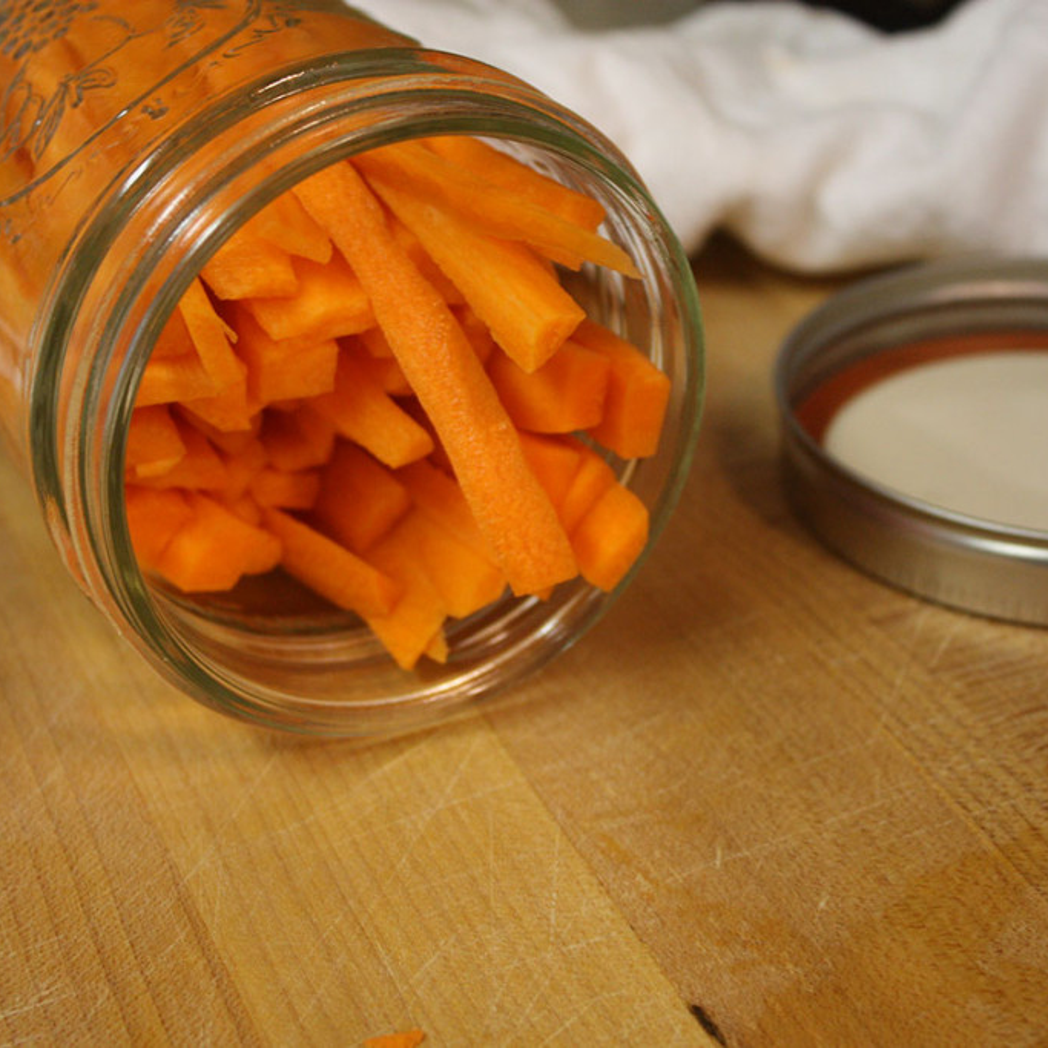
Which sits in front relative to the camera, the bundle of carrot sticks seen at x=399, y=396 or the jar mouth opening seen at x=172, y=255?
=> The jar mouth opening sits closer.
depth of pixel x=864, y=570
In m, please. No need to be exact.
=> Maybe 0.31 m.
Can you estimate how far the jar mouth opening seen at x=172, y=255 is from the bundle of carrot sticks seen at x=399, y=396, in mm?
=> Approximately 48 mm.
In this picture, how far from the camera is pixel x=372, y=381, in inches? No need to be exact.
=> 11 in or so.
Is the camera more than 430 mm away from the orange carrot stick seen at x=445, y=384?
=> no
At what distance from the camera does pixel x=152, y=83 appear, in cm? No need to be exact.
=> Looks like 26 cm.
